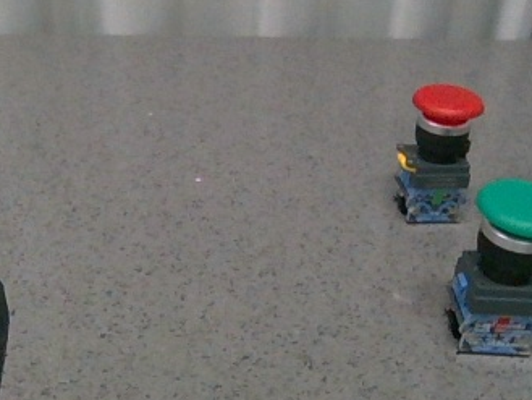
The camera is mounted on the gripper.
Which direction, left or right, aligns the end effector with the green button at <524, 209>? Right
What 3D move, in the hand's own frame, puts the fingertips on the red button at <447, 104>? Right: 12.4 cm, down: 8.4 cm and forward: 24.2 cm
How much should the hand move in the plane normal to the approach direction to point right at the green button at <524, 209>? Right: 12.4 cm and down: 8.5 cm
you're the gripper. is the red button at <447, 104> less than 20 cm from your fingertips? No
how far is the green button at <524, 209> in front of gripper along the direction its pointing 14.2 cm
